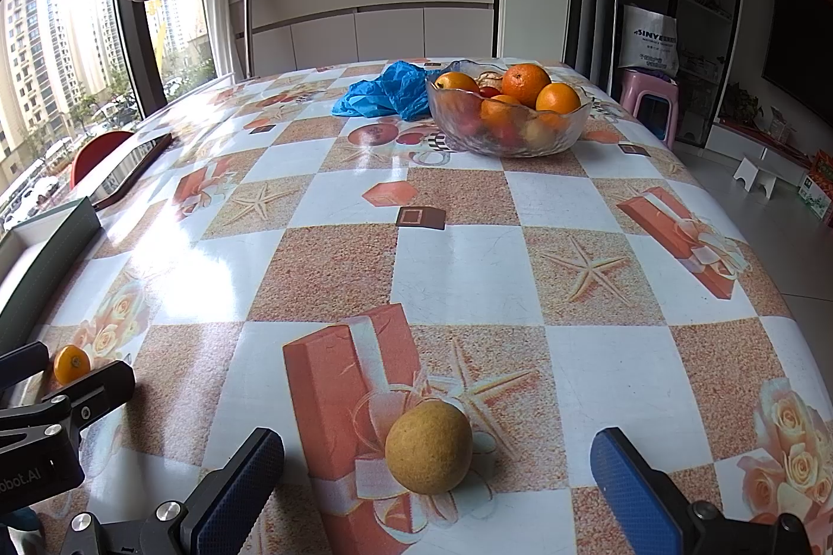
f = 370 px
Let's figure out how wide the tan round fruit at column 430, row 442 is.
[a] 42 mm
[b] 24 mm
[b] 24 mm

